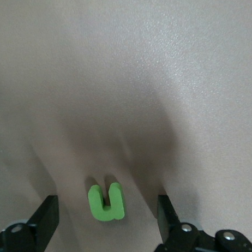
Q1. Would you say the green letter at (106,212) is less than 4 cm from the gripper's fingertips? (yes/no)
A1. yes

